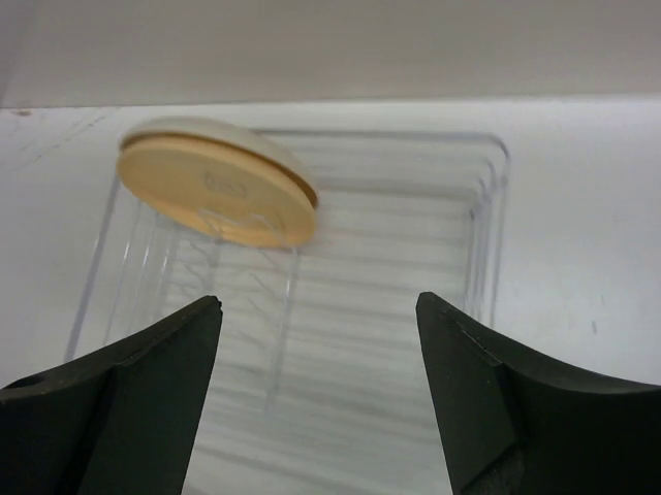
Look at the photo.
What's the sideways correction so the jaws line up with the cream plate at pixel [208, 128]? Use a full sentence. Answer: Taken left-right from the claw, the cream plate at pixel [208, 128] is located 9 cm to the left.
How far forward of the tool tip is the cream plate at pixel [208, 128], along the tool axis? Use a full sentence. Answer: Projected onto the approach axis, the distance from the fingertips to the cream plate at pixel [208, 128] comes to 20 cm.
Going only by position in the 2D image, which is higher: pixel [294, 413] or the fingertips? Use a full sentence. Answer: The fingertips are higher in the 2D image.
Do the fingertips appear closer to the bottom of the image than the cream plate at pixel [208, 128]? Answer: Yes.
